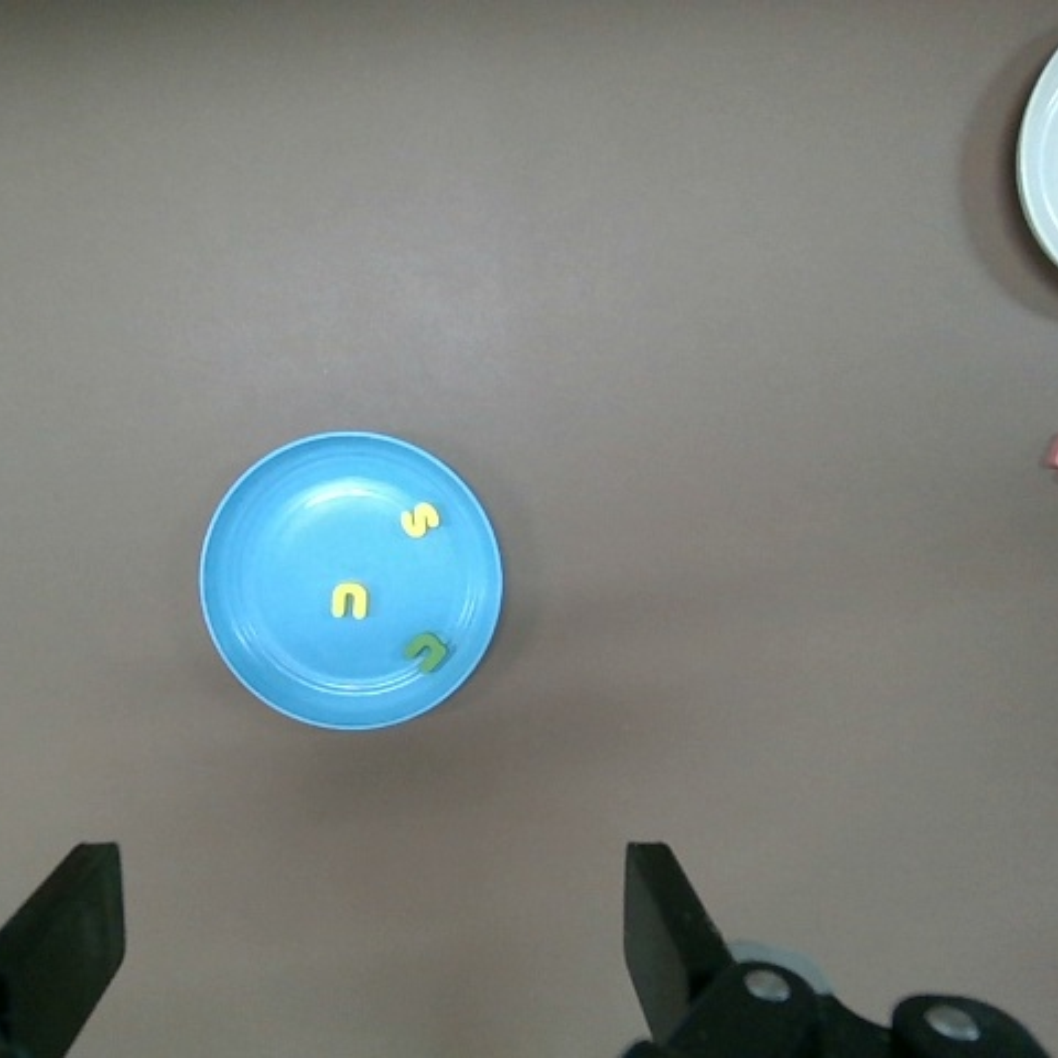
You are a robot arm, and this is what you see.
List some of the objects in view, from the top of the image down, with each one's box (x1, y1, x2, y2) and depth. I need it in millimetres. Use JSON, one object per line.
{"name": "blue plate", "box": [201, 432, 503, 730], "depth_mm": 579}
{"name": "yellow letter", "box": [401, 503, 441, 538], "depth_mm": 570}
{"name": "yellow letter", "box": [331, 582, 368, 619], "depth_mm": 577}

